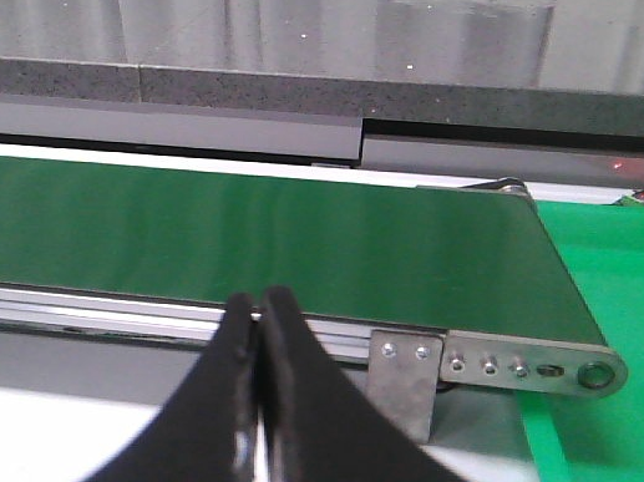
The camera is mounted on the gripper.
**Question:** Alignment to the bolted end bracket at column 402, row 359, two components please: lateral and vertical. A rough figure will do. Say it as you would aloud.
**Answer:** Right: three inches / down: five inches.

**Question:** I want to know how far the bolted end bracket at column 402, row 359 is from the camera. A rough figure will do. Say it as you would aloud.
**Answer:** Twelve inches.

